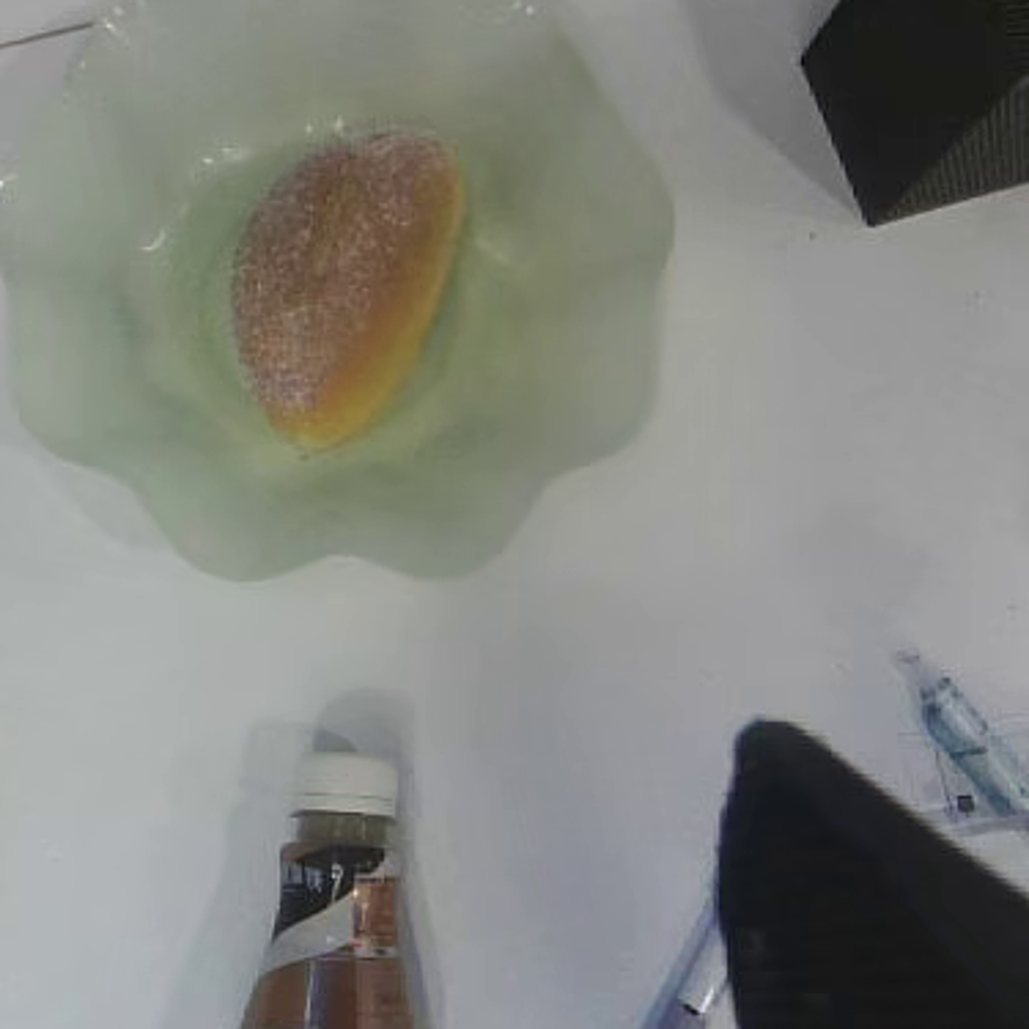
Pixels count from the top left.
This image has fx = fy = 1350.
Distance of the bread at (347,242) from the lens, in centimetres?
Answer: ~41.4 cm
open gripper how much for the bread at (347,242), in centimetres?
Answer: ~6.6 cm
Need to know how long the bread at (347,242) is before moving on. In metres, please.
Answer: ~0.104 m
